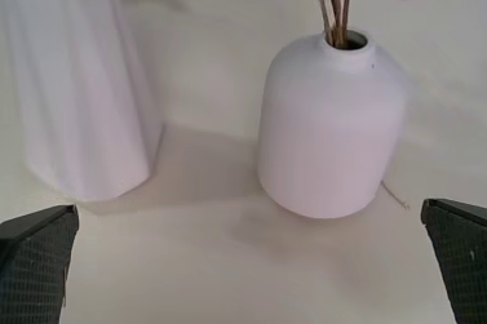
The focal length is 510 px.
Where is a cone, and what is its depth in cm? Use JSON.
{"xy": [72, 70], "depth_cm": 22.1}
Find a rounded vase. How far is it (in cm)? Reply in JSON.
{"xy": [332, 121], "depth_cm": 22.0}
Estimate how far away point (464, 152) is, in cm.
30.1
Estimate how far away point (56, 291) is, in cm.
9.0
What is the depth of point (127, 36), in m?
0.244
